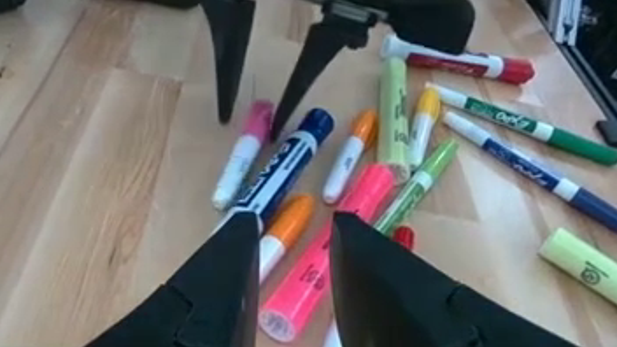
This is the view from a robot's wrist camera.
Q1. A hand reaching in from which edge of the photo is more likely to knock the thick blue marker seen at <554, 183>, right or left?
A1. Right.

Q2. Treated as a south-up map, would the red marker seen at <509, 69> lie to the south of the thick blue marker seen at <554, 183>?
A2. Yes.

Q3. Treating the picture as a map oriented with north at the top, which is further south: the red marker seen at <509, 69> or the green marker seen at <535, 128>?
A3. The green marker.

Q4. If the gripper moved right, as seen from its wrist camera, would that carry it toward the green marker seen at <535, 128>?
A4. Yes.

